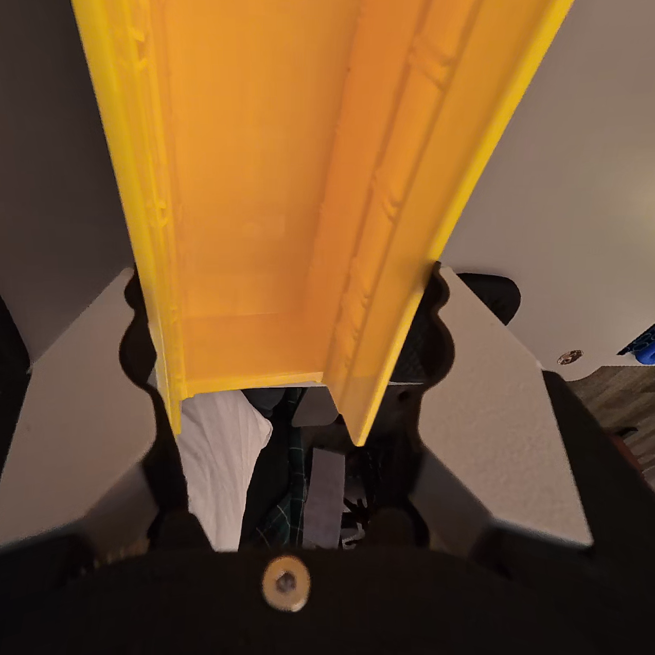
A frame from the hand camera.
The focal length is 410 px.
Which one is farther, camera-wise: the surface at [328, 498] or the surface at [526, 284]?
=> My answer is the surface at [328, 498].
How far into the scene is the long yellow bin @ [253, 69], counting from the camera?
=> The camera is 17.0 cm from the long yellow bin @ [253, 69].
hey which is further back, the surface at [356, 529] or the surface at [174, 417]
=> The surface at [356, 529], by depth.
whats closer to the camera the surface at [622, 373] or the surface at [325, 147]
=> The surface at [325, 147], I think.
